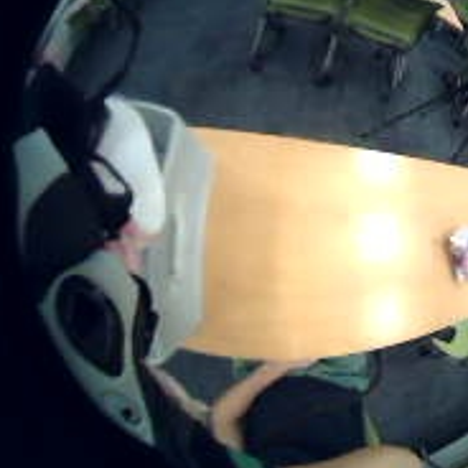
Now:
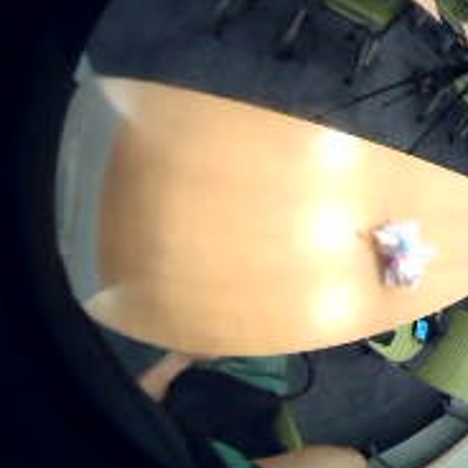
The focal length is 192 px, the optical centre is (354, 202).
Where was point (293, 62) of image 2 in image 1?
[332, 87]
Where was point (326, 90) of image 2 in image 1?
[368, 110]
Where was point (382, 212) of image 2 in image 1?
[449, 220]
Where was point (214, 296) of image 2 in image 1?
[329, 303]
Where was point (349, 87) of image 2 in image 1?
[388, 104]
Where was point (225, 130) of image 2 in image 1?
[324, 168]
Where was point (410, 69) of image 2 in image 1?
[439, 76]
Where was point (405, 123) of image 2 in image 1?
[444, 130]
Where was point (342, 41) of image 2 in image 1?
[371, 61]
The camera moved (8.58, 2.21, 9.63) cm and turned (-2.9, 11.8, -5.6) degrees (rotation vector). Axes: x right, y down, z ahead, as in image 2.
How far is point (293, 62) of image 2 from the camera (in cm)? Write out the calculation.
Same point in image 1: (332, 87)
Lens distortion: too large to triangulate
Depth by eye ≈ 103.8 cm
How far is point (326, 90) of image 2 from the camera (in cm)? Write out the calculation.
Same point in image 1: (368, 110)
Lens distortion: too large to triangulate
Depth by eye ≈ 114.4 cm
